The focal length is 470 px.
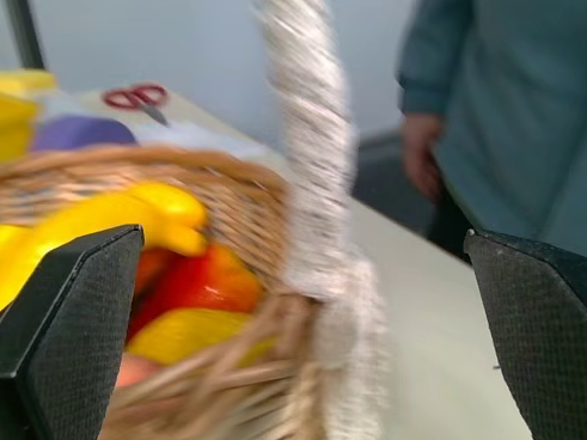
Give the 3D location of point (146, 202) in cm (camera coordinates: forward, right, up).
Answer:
(21.8, -6.9, 0.8)

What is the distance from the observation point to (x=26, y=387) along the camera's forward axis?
2.15 inches

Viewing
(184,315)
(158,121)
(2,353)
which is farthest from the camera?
(158,121)

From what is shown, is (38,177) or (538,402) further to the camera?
(38,177)

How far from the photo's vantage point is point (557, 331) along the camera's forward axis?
0.073m

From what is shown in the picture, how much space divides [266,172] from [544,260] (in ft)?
0.611

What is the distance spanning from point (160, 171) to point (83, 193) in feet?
0.147

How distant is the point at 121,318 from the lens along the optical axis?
88 mm

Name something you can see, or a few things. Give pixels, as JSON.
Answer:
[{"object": "handle", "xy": [316, 177]}]

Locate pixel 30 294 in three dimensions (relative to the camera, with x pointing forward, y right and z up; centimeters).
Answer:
(6.6, -3.8, -1.1)

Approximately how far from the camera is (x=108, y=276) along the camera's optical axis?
8.0cm

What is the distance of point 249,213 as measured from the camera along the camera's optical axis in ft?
0.832

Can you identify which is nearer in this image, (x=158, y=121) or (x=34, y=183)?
(x=34, y=183)

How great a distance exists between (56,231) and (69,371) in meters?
0.136

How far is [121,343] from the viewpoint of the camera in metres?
0.088

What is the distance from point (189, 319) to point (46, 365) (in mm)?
135

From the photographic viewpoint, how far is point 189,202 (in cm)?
22.9

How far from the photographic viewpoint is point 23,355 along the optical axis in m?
0.055
